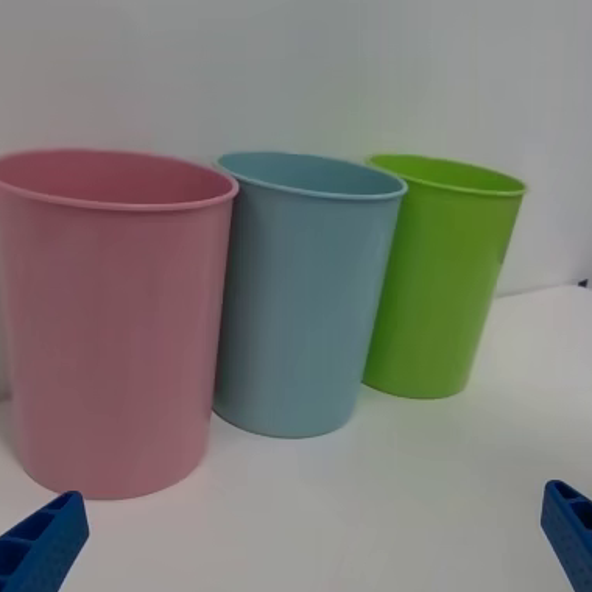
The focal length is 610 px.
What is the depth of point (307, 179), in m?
0.59
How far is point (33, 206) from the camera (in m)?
0.35
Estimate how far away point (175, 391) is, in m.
0.43
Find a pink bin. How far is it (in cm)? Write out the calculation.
Location: (112, 295)
Opposite edges: (6, 312), (217, 338)
Size in the image = √((217 - 6)² + (338 - 312)²) = 213 px
True size ≈ 14.2 cm
Depth = focal length · true size / size in the image = 610 · 14.2 / 213 = 40.7 cm
